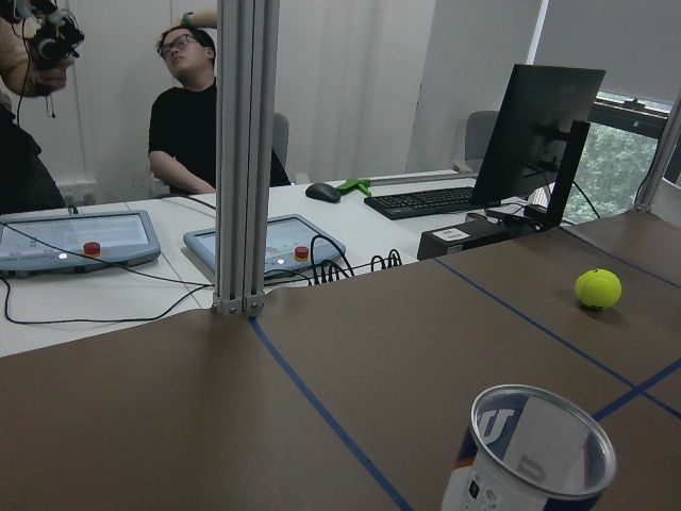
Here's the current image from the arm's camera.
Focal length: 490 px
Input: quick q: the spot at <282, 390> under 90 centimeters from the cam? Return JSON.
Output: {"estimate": true}
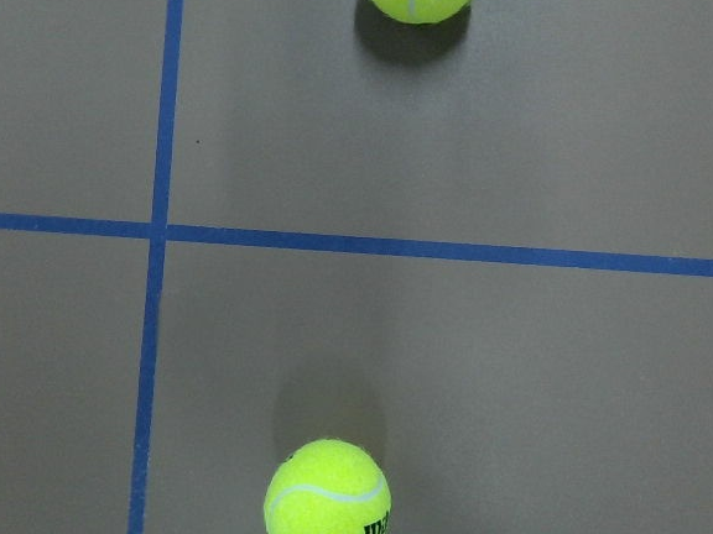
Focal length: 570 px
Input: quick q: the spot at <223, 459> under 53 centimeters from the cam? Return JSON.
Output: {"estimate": true}
